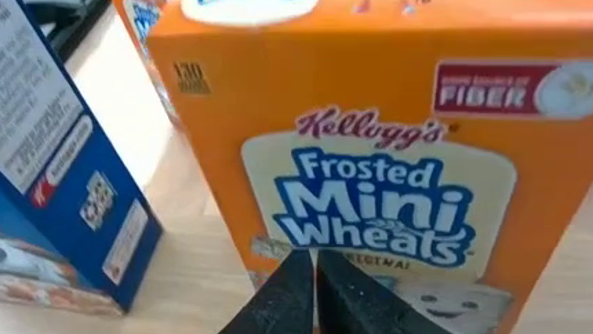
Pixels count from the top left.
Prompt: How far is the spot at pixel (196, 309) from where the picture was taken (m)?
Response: 0.169

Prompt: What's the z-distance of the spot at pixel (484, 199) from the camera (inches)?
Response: 3.1

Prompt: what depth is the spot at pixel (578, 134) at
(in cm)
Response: 6.7

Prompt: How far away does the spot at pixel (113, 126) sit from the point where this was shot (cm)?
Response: 32.4

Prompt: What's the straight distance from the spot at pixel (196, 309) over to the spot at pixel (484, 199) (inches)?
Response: 4.9

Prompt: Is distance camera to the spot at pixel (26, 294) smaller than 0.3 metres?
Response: Yes

